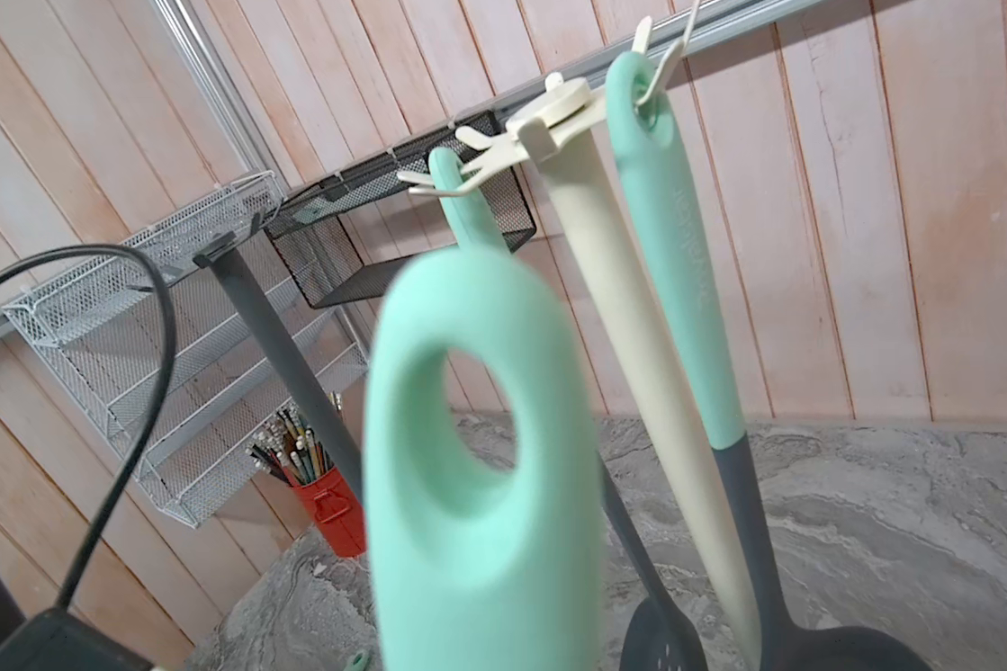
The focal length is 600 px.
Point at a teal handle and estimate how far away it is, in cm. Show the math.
Position in the image: (656, 177)
Edge pixels: (621, 54), (732, 444)
Apparent size = √((732 - 621)² + (444 - 54)²) = 405 px
Actual size ≈ 11.5 cm
Depth = focal length · actual size / apparent size = 600 · 11.5 / 405 = 17.0 cm
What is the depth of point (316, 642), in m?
0.692
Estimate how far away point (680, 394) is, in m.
0.216
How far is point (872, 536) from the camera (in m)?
0.489
